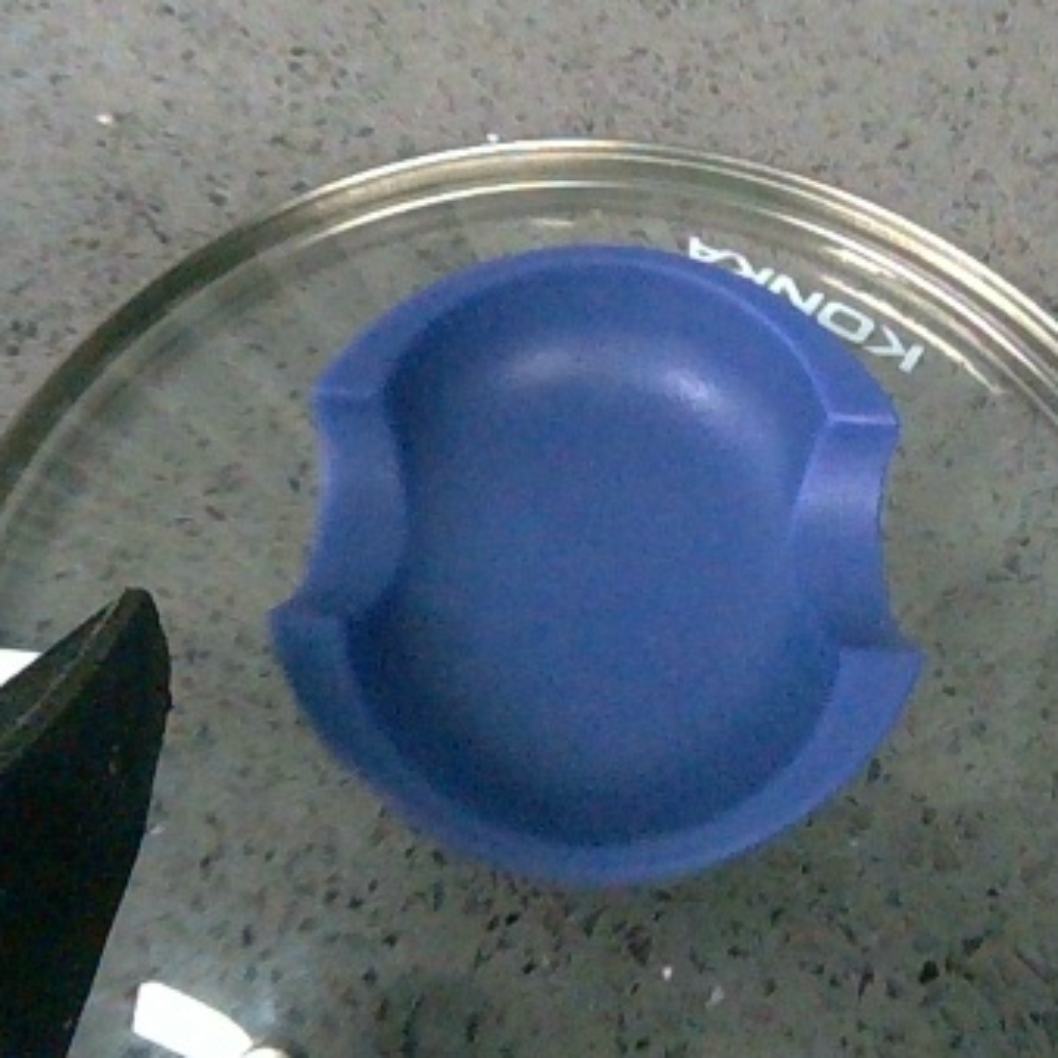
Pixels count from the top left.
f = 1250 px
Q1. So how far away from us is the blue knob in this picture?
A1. 11.3 cm

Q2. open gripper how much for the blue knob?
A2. 4.8 cm

